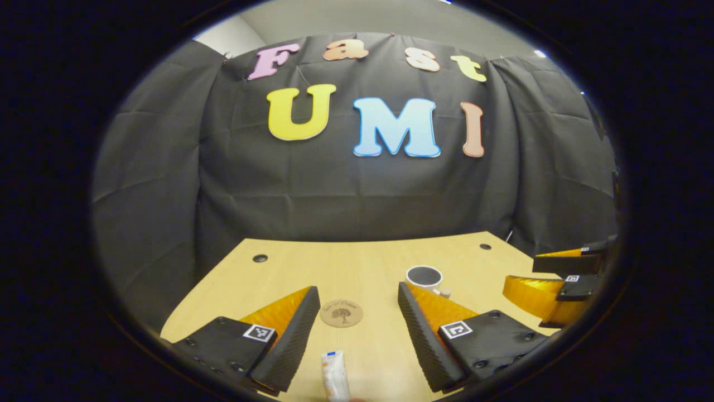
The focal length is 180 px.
Euclidean distance the white cup located at (424, 277) to the surface at (281, 99) (mm):
1054
the round brown coaster located at (341, 312) distance from the surface at (348, 258) (mm):
260
nearer of the wooden desktop located at (362, 262) and the white cup located at (424, 277):
white cup
the round brown coaster located at (341, 312) z-depth (mm):
339
the surface at (281, 99) camera depth (mm):
715
true distance the wooden desktop located at (362, 262) to the surface at (309, 122) (mm):
734
farther object (the surface at (248, 132) | the surface at (348, 258)):
surface at (248, 132)
